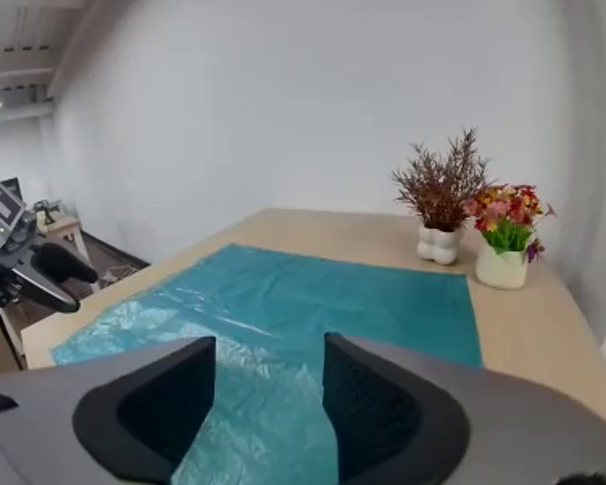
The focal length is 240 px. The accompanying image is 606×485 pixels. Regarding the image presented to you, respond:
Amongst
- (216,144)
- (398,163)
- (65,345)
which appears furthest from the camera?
(216,144)

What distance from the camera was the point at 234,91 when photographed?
97.9 cm

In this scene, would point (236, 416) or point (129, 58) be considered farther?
point (129, 58)

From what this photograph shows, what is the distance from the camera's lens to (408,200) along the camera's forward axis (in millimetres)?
543

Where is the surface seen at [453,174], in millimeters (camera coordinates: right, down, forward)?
(318, -132, 460)

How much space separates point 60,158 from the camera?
2.65 m

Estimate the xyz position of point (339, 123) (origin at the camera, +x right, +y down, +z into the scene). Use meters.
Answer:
(0.147, -0.447, 0.851)

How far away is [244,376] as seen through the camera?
31.8 centimetres

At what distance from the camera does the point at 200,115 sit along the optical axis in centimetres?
112.4

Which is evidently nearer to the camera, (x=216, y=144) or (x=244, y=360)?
(x=244, y=360)

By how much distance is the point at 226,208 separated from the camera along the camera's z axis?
4.211 ft

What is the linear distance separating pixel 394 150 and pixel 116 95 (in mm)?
2103

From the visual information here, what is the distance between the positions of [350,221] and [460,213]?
1.406ft

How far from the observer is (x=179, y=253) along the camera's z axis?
719 mm

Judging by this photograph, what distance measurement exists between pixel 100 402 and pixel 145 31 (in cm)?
199.2

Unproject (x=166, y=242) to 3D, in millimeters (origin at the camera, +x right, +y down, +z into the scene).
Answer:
(-1072, 21, 1740)

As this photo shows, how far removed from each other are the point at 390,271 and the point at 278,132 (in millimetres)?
753

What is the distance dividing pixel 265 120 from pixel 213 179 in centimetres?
47.8

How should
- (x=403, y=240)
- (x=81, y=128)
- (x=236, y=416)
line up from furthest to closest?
(x=81, y=128) → (x=403, y=240) → (x=236, y=416)

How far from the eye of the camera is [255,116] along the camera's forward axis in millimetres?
991

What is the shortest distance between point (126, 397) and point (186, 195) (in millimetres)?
1569

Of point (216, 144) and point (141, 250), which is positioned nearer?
point (216, 144)

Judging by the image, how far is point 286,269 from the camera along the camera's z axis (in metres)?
0.59
